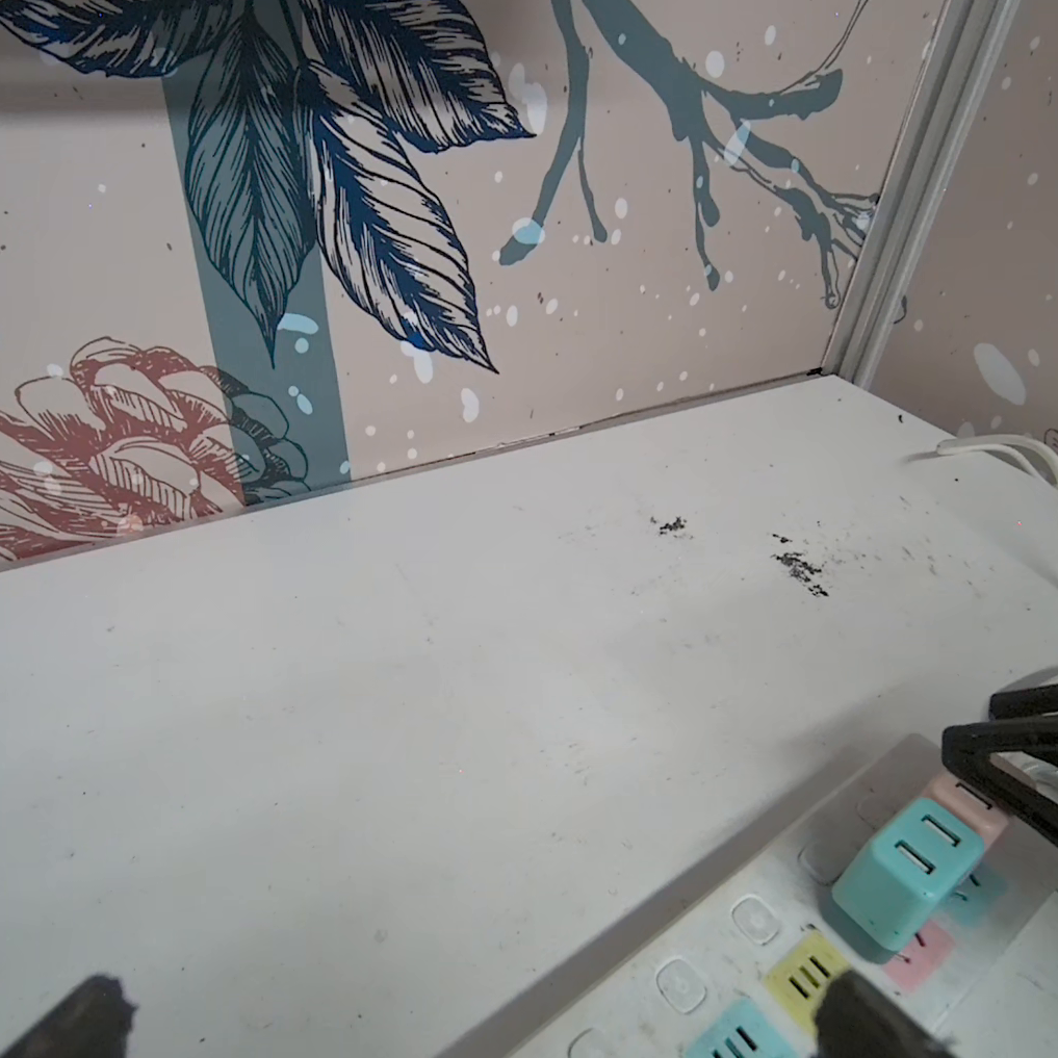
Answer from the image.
Scanning sideways across the image, starting from which edge, left or right, would the plug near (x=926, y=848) turn up sooner? -> right
If the left and right halves of the photo were swapped, would the plug end up in the right half? -> no
